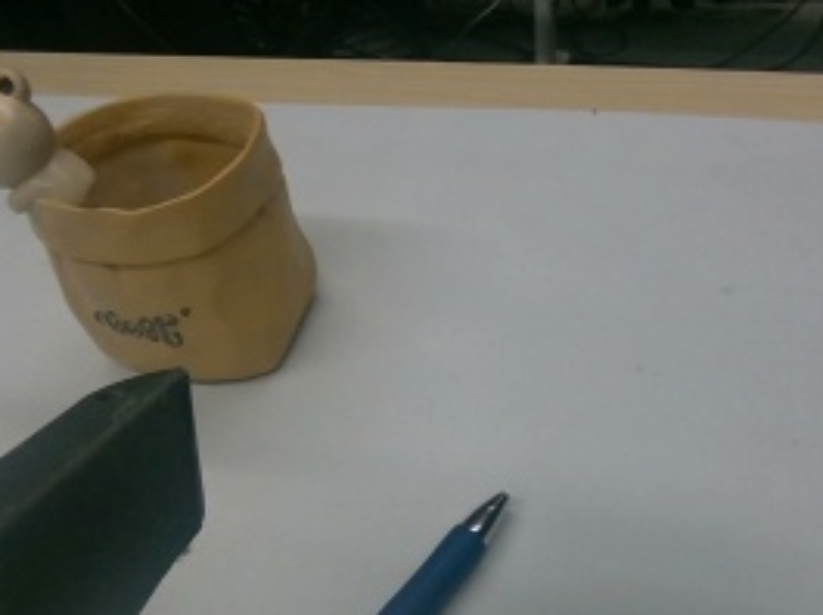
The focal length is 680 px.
Query: Would tapping the glossy tan bear cup from the left move it closer to the middle of the image?
Result: yes
Query: If I push the glossy tan bear cup from its left side, will it move toward the centre or away from the centre of the photo?
Result: toward the centre
